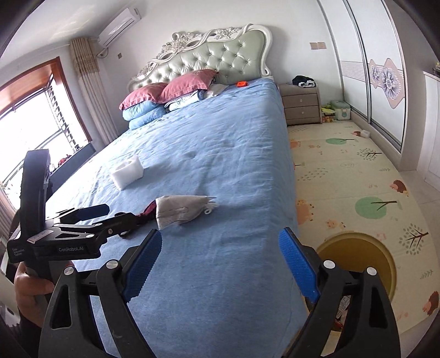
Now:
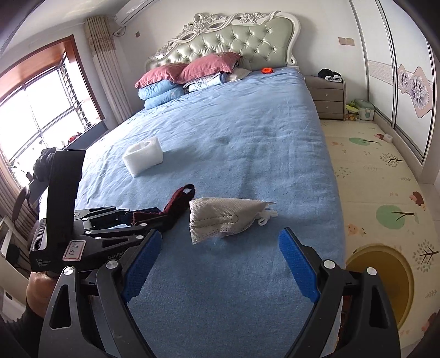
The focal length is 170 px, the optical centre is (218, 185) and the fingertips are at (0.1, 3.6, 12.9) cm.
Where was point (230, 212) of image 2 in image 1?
[183, 205]
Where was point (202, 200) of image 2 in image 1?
[164, 197]
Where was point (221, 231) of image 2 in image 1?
[178, 219]
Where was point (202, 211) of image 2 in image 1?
[164, 205]
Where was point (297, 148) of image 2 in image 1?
[247, 153]
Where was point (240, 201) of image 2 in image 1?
[190, 197]
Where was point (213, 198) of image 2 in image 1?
[172, 196]
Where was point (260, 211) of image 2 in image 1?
[206, 203]
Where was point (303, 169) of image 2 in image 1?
[248, 170]
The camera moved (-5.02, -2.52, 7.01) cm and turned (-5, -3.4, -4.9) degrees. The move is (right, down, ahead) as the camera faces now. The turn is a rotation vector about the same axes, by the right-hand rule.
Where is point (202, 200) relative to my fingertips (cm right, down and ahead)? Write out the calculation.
Match in image 1: (164, 197)
Lens distortion: too large to triangulate
Depth by eye ≈ 17.4 cm
Right of the camera = (x - centre x) × depth / focal length = (202 - 218) × 17.4 / 170 = -1.6 cm
Down from the camera = (y - centre y) × depth / focal length = (200 - 185) × 17.4 / 170 = 1.5 cm
Offset = (right, down, depth) - fingertips = (-1.6, 1.5, 17.4) - (0.1, 3.6, 12.9) = (-1.7, -2.1, 4.5) cm
Would the fingertips close on that exact spot? no
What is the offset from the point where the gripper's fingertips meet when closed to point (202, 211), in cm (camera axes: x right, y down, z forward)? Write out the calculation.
Match in image 1: (164, 205)
Lens distortion: too large to triangulate
Depth by eye ≈ 16.7 cm
Right of the camera = (x - centre x) × depth / focal length = (202 - 218) × 16.7 / 170 = -1.6 cm
Down from the camera = (y - centre y) × depth / focal length = (211 - 185) × 16.7 / 170 = 2.6 cm
Offset = (right, down, depth) - fingertips = (-1.6, 2.6, 16.7) - (0.1, 3.6, 12.9) = (-1.7, -1.0, 3.8) cm
Would the fingertips close on that exact spot? no
